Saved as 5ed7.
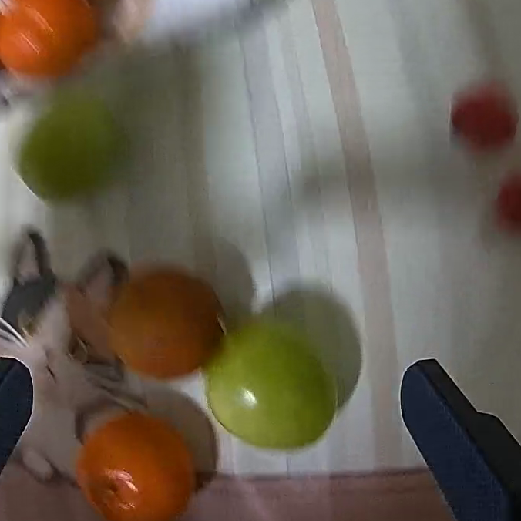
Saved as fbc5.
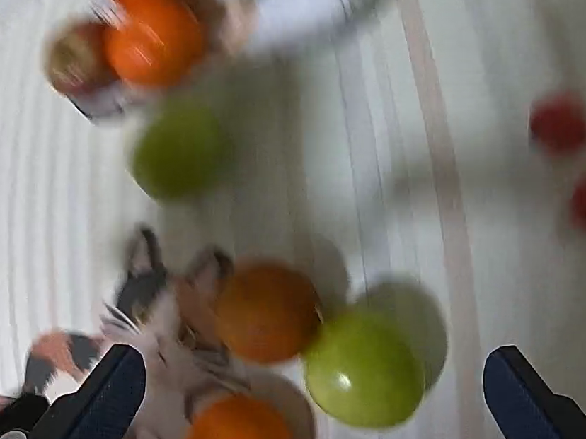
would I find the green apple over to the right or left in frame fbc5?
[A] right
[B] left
B

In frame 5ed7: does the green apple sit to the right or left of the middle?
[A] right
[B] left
B

